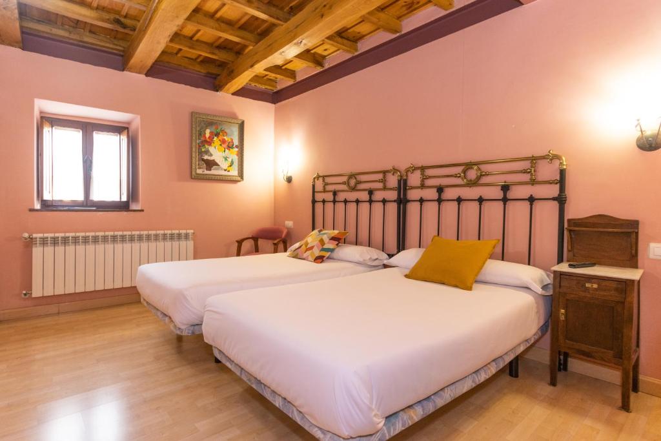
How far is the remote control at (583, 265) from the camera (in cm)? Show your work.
Opposite edges: (568, 265), (596, 264)
Actual span parallel to the image plane ≈ 17.4 cm
Apparent span = √((596 − 568)² + (265 − 264)²) = 28 px
Focal length ≈ 360 px
Depth = focal length × actual span ÷ apparent span = 360 × 17.4 ÷ 28 = 223.7 cm
